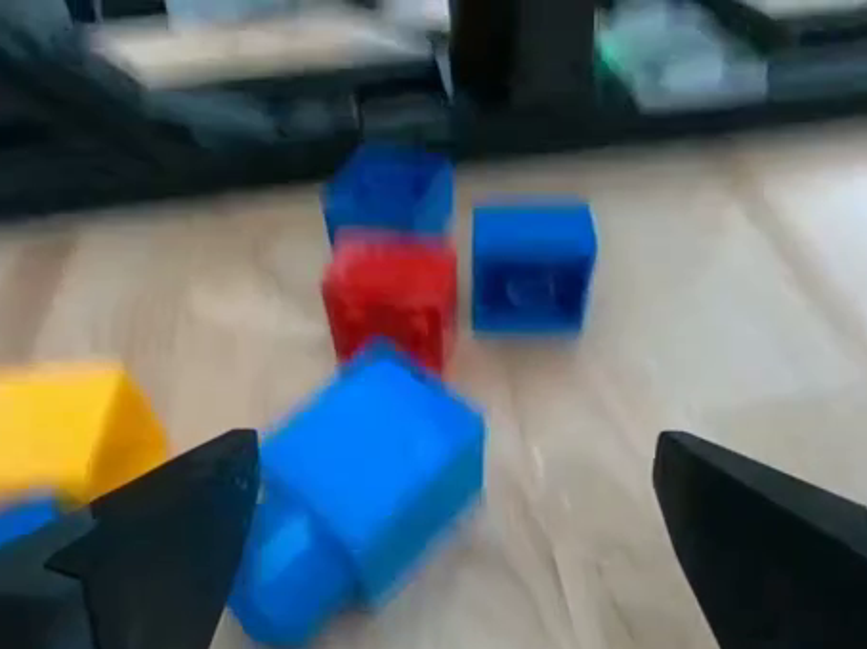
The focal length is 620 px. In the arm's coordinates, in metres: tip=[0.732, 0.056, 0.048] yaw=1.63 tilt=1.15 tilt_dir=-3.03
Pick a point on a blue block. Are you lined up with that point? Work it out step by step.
Blue block: at (371, 460)
Going straight down, the gripper lands at: (463, 500)
Offset right in the image ≈ -0.017 m
Offset up in the image ≈ 0.003 m
Image right, in the arm's axes = (cos(yaw), sin(yaw)) = (cos(1.63), sin(1.63)) = (-0.059, 0.998)
Image up, in the arm's axes = (-sin(yaw), cos(yaw)) = (-0.998, -0.059)
Move = offset right × image right + offset up × image up = -0.017 × (-0.059, 0.998) + 0.003 × (-0.998, -0.059) = (-0.002, -0.017) m
Target = tip + move = (0.732, 0.056) + (-0.002, -0.017) = (0.730, 0.039) m
Length of the move = √((-0.002)² + (-0.017)²) = 0.017 m
Lined up (within 0.02 m)? 0.017 < 0.02, so yes
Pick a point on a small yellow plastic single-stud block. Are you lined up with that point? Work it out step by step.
Small yellow plastic single-stud block: at (48, 428)
Going straight down, the gripper lands at: (463, 500)
Offset right in the image ≈ -0.085 m
Offset up in the image ≈ 0.015 m
Image right, in the arm's axes = (cos(yaw), sin(yaw)) = (cos(1.63), sin(1.63)) = (-0.059, 0.998)
Image up, in the arm's axes = (-sin(yaw), cos(yaw)) = (-0.998, -0.059)
Move = offset right × image right + offset up × image up = -0.085 × (-0.059, 0.998) + 0.015 × (-0.998, -0.059) = (-0.010, -0.086) m
Target = tip + move = (0.732, 0.056) + (-0.010, -0.086) = (0.722, -0.030) m
Length of the move = √((-0.010)² + (-0.086)²) = 0.087 m
Lined up (within 0.02 m)? 0.087 ≥ 0.02, so no
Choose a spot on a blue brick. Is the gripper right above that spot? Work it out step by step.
Blue brick: at (388, 191)
Going straight down, the gripper lands at: (463, 500)
Offset right in the image ≈ -0.015 m
Offset up in the image ≈ 0.103 m
Image right, in the arm's axes = (cos(yaw), sin(yaw)) = (cos(1.63), sin(1.63)) = (-0.059, 0.998)
Image up, in the arm's axes = (-sin(yaw), cos(yaw)) = (-0.998, -0.059)
Move = offset right × image right + offset up × image up = -0.015 × (-0.059, 0.998) + 0.103 × (-0.998, -0.059) = (-0.102, -0.021) m
Target = tip + move = (0.732, 0.056) + (-0.102, -0.021) = (0.630, 0.035) m
Length of the move = √((-0.102)² + (-0.021)²) = 0.104 m
Lined up (within 0.02 m)? 0.104 ≥ 0.02, so no
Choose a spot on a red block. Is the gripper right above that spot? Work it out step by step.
Red block: at (388, 279)
Going straight down, the gripper lands at: (463, 500)
Offset right in the image ≈ -0.014 m
Offset up in the image ≈ 0.055 m
Image right, in the arm's axes = (cos(yaw), sin(yaw)) = (cos(1.63), sin(1.63)) = (-0.059, 0.998)
Image up, in the arm's axes = (-sin(yaw), cos(yaw)) = (-0.998, -0.059)
Move = offset right × image right + offset up × image up = -0.014 × (-0.059, 0.998) + 0.055 × (-0.998, -0.059) = (-0.054, -0.017) m
Target = tip + move = (0.732, 0.056) + (-0.054, -0.017) = (0.678, 0.039) m
Length of the move = √((-0.054)² + (-0.017)²) = 0.057 m
Lined up (within 0.02 m)? 0.057 ≥ 0.02, so no
